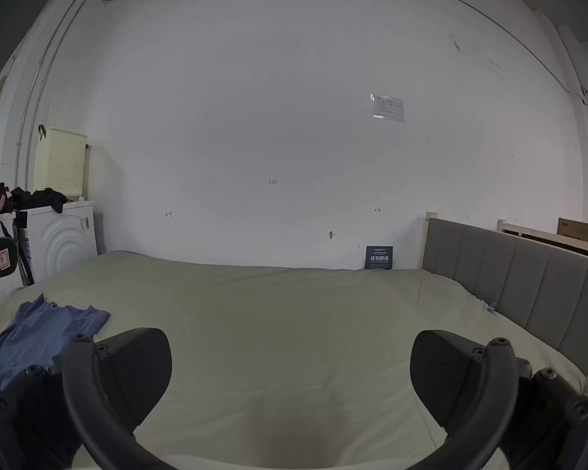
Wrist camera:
- From where this photo was taken, how far away is the point at x=473, y=181 (centimeters)? Round it. Answer in a sentence.
- Measured from the camera, the point at x=473, y=181 is 116 centimetres away.
- At what distance from the camera does the point at x=194, y=250 appear (centimeters)? Round it. Answer in a sentence.
- From the lens, the point at x=194, y=250 is about 121 centimetres away.
- How far does the camera sit from the point at x=304, y=138 (centimeters)? Round it. Answer in a sentence.
- Along the camera's viewing axis, the point at x=304, y=138 is 111 centimetres out.
- Where along the depth axis is the point at x=410, y=213, counting from the camera (centimeters)? Round it. Answer in a sentence.
- From where the picture was taken, the point at x=410, y=213 is about 119 centimetres away.
- Depth reading at the point at x=405, y=98 (centimeters)? Round it. Answer in a sentence.
- Seen from the camera, the point at x=405, y=98 lies at a depth of 106 centimetres.
- Distance of the point at x=312, y=372 from the lens (centimeters)? Round it. Answer in a sentence.
- The camera sees the point at x=312, y=372 at a depth of 43 centimetres.
- Can you tell if the point at x=372, y=105 is more than 200 centimetres away from the camera? True or false?
- false
